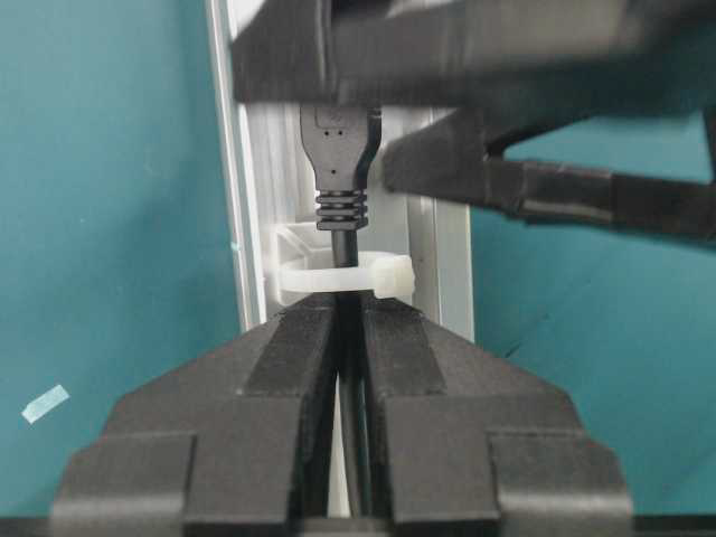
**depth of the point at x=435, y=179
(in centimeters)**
About 16.9 cm from the camera.

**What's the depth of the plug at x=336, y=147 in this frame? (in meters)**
Depth: 0.143 m.

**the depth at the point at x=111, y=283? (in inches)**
The point at x=111, y=283 sits about 7.3 in away.

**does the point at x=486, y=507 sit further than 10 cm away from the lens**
No.

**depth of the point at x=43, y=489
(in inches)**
7.5 in.

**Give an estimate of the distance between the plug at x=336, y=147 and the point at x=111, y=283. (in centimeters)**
Straight line: 7.8 cm.

